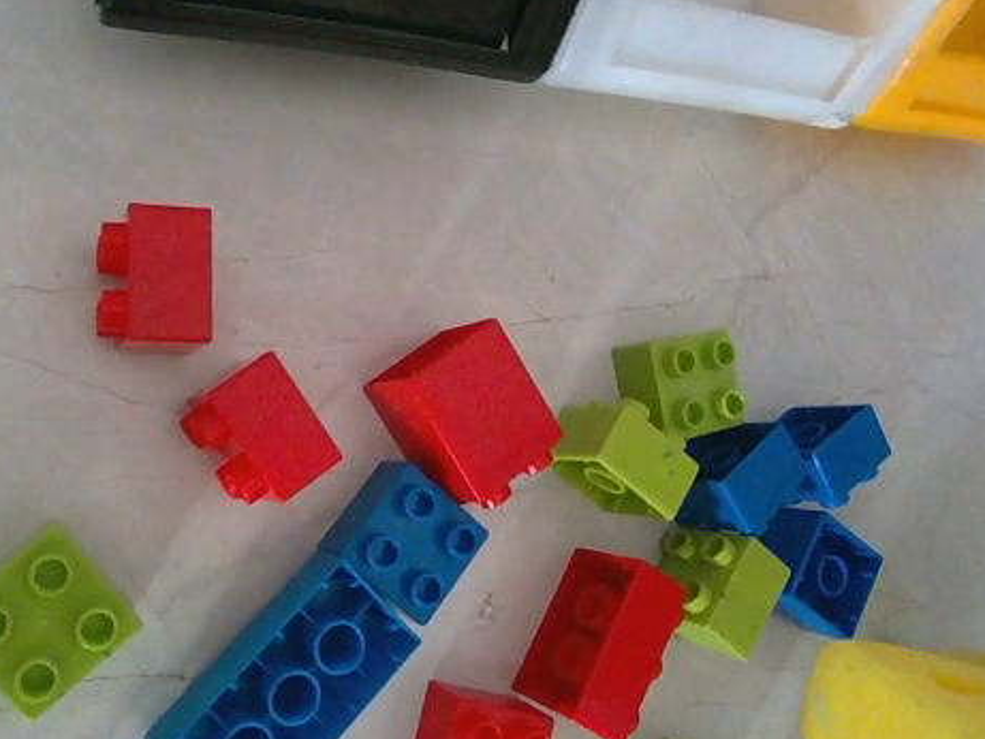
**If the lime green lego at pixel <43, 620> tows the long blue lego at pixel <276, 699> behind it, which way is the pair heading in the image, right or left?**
Left

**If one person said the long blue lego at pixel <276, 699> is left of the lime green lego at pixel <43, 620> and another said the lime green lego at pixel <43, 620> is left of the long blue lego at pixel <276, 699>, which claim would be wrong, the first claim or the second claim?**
The first claim

